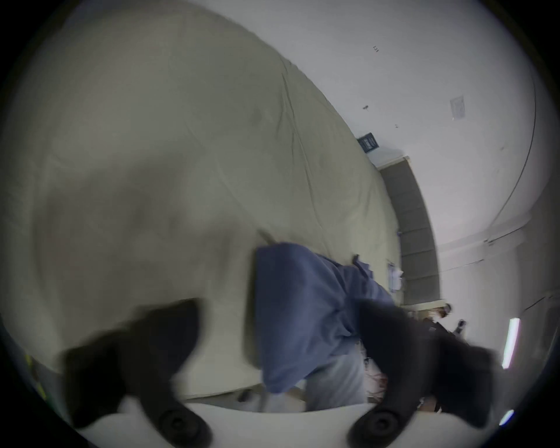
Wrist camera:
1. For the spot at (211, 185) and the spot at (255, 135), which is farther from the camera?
spot at (255, 135)
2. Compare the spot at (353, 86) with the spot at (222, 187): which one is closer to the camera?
spot at (222, 187)
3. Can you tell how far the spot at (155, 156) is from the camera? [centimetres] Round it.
10
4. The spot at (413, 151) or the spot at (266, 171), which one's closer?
spot at (266, 171)
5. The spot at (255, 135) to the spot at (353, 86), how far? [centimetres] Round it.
106
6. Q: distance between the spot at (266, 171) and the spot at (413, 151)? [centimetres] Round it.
164
